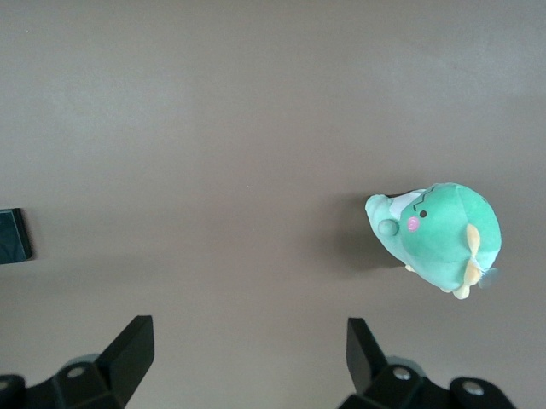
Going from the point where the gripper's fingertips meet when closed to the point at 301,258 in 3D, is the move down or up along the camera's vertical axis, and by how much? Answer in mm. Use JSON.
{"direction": "down", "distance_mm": 26}

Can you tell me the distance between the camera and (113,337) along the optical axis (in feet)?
1.841

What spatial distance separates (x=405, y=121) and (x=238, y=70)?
258 mm

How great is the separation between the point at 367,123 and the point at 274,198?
179mm

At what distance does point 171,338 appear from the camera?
56.4 cm

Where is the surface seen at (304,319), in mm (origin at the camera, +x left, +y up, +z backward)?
(-51, -194, -562)

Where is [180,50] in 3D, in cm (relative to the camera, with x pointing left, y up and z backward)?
(13.3, 21.9, -46.2)

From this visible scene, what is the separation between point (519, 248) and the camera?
54.3cm

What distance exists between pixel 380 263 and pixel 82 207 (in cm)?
48.3

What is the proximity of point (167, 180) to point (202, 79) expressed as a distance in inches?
6.19

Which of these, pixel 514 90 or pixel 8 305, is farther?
pixel 8 305

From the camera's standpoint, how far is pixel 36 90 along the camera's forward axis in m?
0.469

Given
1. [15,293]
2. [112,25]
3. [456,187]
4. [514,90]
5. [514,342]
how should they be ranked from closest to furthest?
[456,187] → [112,25] → [514,90] → [15,293] → [514,342]

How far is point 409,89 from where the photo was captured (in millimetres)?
482

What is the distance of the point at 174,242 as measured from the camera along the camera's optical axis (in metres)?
0.525

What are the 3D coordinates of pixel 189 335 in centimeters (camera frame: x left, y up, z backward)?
(14.6, -22.2, -56.4)

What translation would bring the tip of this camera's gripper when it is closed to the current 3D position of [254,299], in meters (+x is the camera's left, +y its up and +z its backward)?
(0.023, -0.097, -0.388)

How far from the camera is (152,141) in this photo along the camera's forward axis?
48.9 cm

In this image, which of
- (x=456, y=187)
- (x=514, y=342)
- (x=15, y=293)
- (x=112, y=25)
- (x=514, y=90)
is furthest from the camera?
(x=514, y=342)

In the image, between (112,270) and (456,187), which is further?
(112,270)

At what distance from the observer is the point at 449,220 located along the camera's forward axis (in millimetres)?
351

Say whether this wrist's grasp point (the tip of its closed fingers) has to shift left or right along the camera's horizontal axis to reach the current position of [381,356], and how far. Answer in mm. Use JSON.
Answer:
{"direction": "right", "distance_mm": 48}

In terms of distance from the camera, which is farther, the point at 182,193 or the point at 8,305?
the point at 8,305

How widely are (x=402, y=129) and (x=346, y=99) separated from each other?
9.7 centimetres

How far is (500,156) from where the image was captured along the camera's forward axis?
1.665ft

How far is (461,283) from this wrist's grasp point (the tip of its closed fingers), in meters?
0.292

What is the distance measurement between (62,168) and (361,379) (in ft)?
1.725
